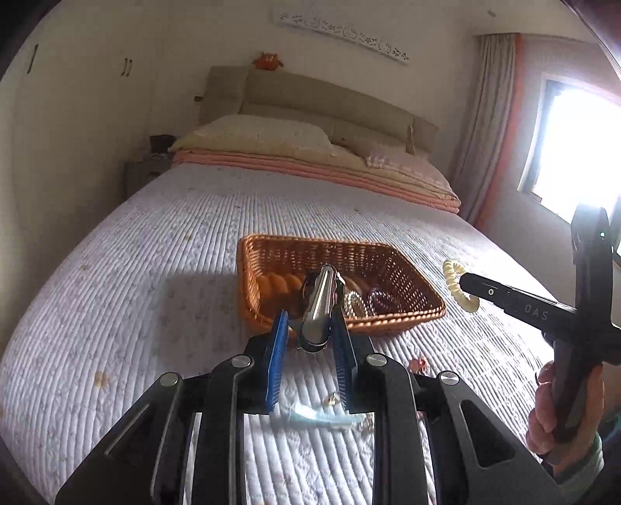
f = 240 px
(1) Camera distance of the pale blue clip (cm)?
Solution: The pale blue clip lies at roughly 19.9 cm from the camera.
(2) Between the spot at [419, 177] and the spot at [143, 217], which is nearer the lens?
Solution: In the comparison between the spot at [143, 217] and the spot at [419, 177], the closer to the camera is the spot at [143, 217].
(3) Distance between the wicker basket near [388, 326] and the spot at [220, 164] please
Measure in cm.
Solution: The wicker basket near [388, 326] and the spot at [220, 164] are 100.2 cm apart.
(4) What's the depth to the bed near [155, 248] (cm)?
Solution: The camera is separated from the bed near [155, 248] by 36.4 cm.
